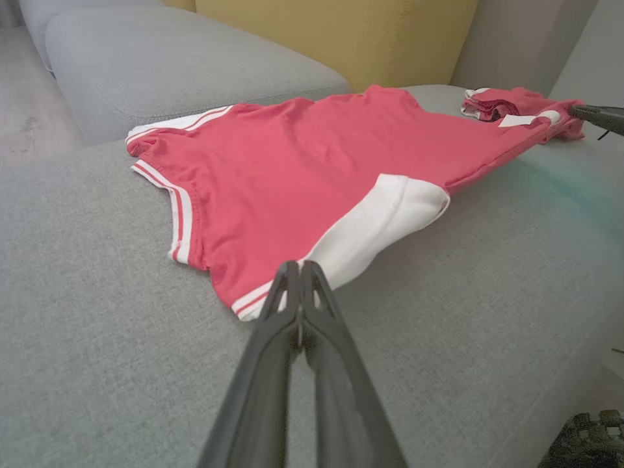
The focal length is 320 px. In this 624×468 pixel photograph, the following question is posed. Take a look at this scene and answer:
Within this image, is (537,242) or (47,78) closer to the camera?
(537,242)

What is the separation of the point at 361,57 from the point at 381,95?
367 millimetres

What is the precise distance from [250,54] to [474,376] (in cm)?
79.6

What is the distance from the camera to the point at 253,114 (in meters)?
0.410

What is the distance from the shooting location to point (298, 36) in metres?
0.933

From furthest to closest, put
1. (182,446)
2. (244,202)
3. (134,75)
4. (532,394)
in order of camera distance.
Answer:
(134,75) → (244,202) → (532,394) → (182,446)

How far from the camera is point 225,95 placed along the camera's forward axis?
597 mm

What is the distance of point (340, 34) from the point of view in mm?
816

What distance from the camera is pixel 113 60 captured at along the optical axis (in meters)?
0.669

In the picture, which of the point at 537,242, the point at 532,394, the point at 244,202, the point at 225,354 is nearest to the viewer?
the point at 225,354

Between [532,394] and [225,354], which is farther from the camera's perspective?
[532,394]

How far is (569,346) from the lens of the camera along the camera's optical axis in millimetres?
243

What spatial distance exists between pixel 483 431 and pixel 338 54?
0.882m

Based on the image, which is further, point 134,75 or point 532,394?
point 134,75

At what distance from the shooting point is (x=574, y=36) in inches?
33.40

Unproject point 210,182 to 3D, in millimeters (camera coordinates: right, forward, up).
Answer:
(-94, 293, 48)

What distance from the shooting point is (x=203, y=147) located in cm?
34.1

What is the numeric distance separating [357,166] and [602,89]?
985 millimetres

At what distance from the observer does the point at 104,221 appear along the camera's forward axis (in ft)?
0.828

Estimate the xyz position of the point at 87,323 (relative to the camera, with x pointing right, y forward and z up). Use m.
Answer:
(-0.140, 0.187, -0.055)

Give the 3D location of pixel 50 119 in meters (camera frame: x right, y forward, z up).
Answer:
(-1.043, 1.208, 0.460)

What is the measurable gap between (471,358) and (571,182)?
13.03 inches

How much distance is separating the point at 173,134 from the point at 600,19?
3.708ft
